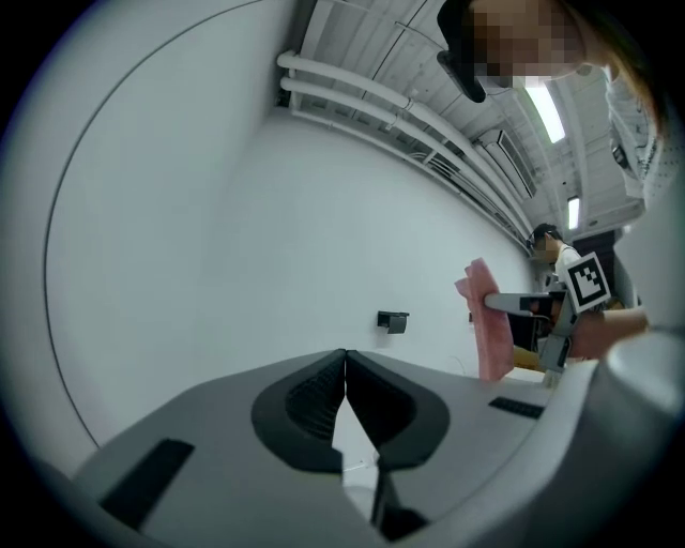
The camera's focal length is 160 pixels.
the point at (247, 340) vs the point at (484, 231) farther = point at (484, 231)
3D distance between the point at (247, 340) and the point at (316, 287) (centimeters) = 46.3
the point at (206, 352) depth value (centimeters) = 62.5
